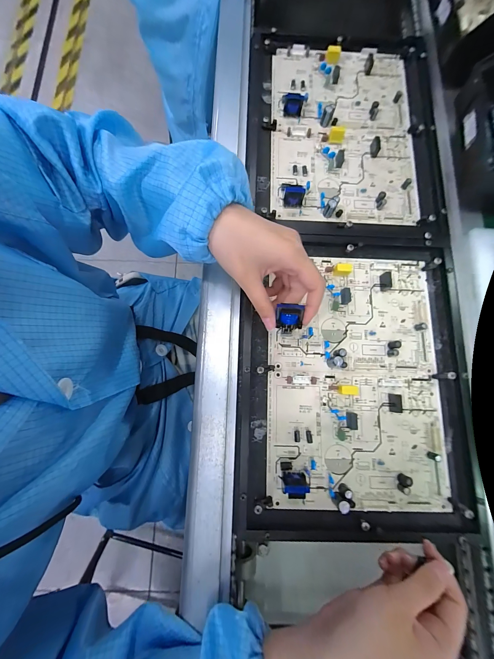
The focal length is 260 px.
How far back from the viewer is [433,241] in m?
0.331

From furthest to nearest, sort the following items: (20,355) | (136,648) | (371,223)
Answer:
(371,223) → (136,648) → (20,355)

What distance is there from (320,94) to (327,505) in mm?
544

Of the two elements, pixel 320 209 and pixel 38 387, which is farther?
pixel 320 209

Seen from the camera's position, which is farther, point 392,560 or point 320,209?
point 320,209

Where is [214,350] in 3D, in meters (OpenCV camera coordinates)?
(-0.038, 0.024, 0.299)

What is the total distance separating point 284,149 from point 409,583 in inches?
19.38

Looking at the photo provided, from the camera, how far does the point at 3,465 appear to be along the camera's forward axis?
17.6cm

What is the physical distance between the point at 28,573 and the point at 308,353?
0.309 metres

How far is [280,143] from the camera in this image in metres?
0.368

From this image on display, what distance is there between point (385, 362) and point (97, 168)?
1.241 feet

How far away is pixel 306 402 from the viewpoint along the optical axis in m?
0.299

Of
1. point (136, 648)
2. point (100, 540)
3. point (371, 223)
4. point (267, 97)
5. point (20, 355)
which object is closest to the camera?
point (20, 355)

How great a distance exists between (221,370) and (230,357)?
20 mm

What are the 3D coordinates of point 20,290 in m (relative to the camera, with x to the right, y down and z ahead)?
(-0.164, -0.028, 0.187)

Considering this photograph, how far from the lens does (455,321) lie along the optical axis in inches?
12.64

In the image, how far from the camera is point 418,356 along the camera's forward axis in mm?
312

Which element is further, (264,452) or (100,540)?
(100,540)

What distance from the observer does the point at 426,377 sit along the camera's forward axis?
30.7cm

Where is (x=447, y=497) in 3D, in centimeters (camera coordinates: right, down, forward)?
(21.7, 18.2, 28.1)

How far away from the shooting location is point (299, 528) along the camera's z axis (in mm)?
267

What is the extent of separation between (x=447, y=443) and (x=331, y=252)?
259 mm

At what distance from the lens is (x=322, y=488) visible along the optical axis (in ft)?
0.923
